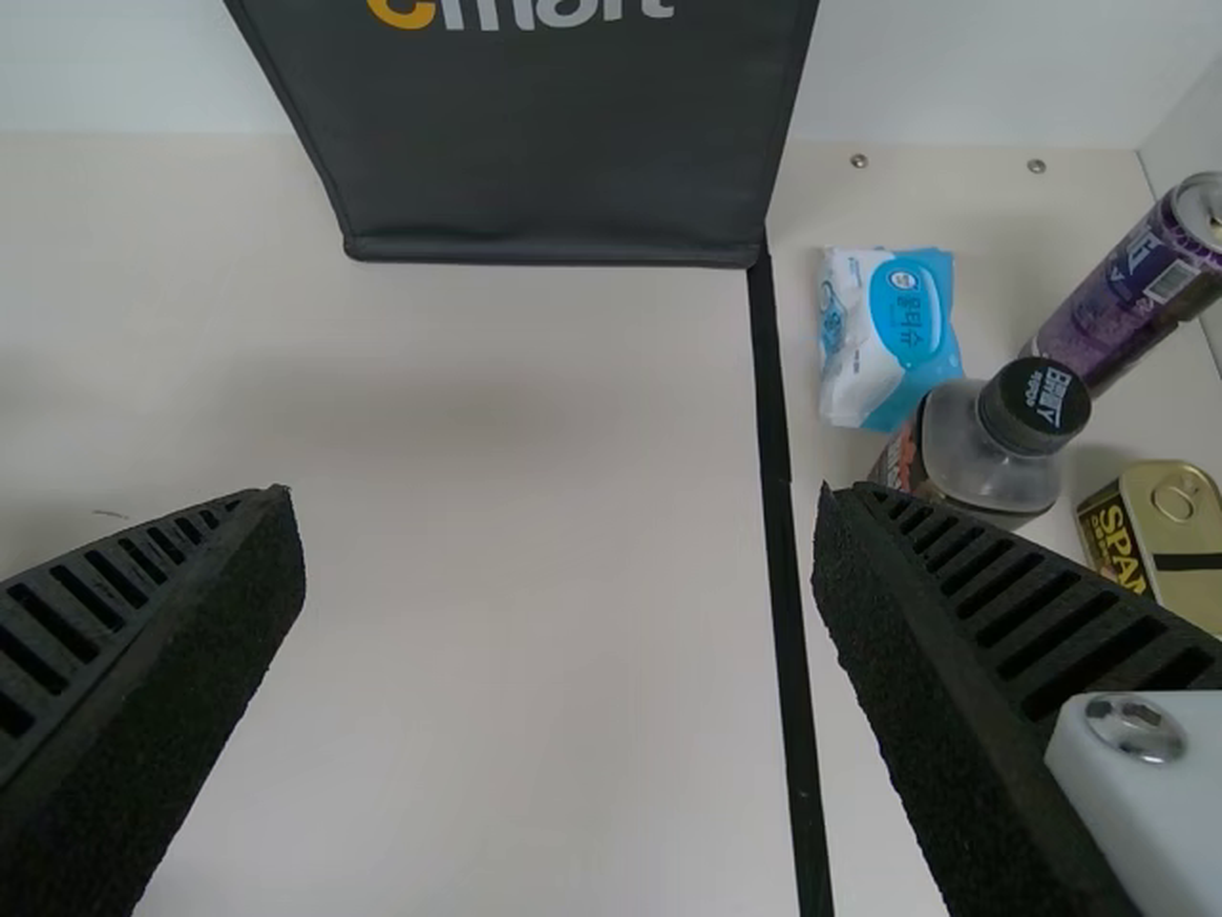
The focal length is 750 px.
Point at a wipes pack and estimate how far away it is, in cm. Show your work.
Location: (888, 335)
Endpoints: (818, 340), (956, 337)
Size in pixels = sqrt((956 - 818)**2 + (340 - 337)**2) = 138 px
Actual size ~ 8.7 cm
Depth = focal length * actual size / size in pixels = 750 * 8.7 / 138 = 47.3 cm
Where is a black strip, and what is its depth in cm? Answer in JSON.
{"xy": [783, 535], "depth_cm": 45.9}
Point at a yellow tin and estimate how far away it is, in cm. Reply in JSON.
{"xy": [1156, 535], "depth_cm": 41.8}
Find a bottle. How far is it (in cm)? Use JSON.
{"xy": [984, 449], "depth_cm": 33.3}
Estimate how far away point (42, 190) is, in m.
0.571
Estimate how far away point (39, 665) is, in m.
0.074
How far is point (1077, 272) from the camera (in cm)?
55.3
